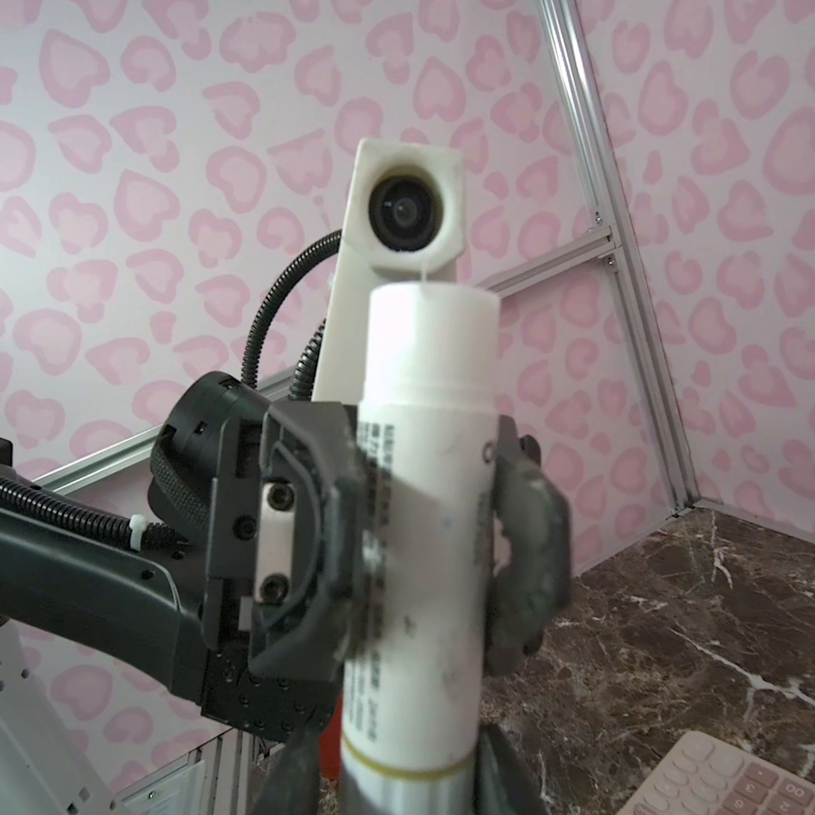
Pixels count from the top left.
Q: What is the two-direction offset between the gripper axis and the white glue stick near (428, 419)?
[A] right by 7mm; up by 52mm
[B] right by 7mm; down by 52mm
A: A
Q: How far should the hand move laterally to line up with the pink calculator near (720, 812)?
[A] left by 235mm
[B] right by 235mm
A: B
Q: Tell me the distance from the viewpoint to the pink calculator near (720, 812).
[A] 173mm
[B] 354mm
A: B
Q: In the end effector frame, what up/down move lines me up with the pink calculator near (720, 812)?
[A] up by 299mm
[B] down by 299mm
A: B
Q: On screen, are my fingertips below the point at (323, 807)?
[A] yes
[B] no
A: B
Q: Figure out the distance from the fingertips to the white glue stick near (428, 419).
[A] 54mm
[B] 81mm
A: A
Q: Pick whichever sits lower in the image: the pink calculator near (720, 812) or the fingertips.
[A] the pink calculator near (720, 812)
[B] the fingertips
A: A
